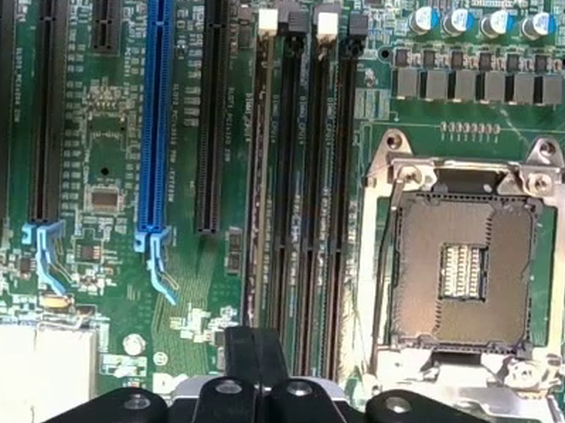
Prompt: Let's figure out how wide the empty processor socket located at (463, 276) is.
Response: Around 4.9 cm across.

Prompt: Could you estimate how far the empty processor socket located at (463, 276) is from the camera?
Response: I'd estimate 20.7 cm.

